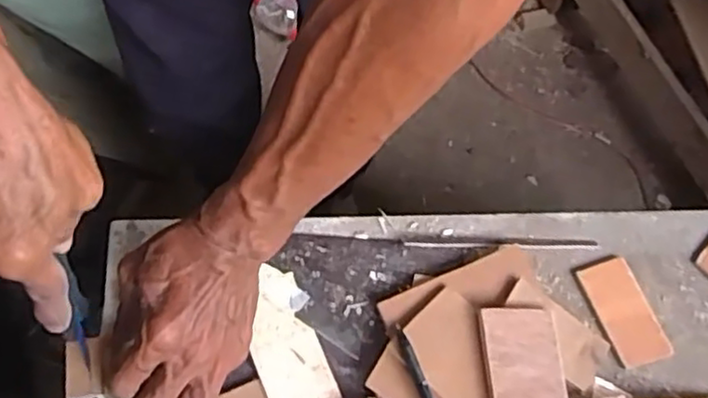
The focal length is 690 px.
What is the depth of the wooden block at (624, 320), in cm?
48.8
